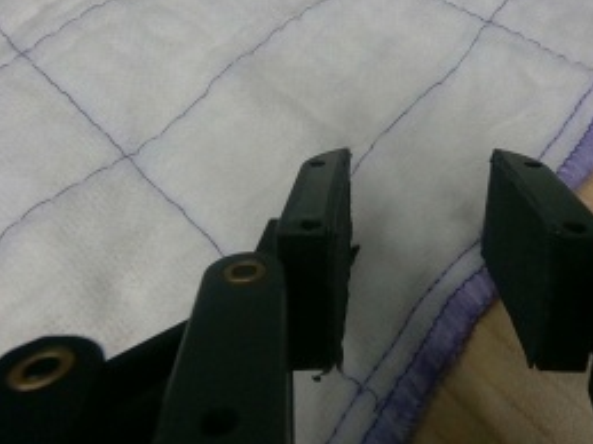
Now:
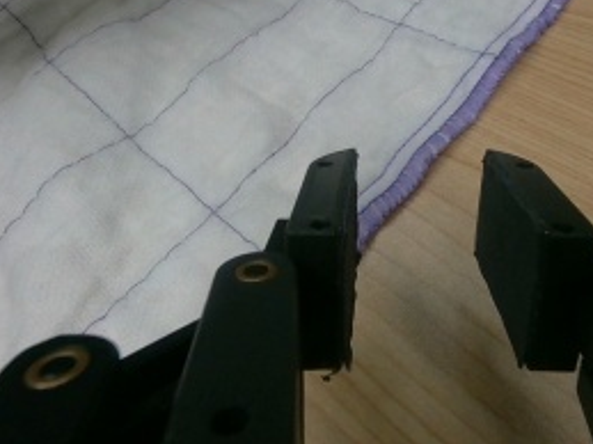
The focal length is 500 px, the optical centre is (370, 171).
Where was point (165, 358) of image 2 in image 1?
on the gripper
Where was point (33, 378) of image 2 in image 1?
on the gripper
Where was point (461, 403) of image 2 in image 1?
out of view
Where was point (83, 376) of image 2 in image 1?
on the gripper
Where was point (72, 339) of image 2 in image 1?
on the gripper
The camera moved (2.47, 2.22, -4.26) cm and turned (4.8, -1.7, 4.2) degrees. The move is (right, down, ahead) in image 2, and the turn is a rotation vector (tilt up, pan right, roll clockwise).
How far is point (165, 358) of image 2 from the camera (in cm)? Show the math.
Same point in image 1: it moves with the camera, so can't triangulate
Estimated depth ≈ 6.5 cm
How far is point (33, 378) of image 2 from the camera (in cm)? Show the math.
Same point in image 1: it moves with the camera, so can't triangulate
Estimated depth ≈ 5.4 cm
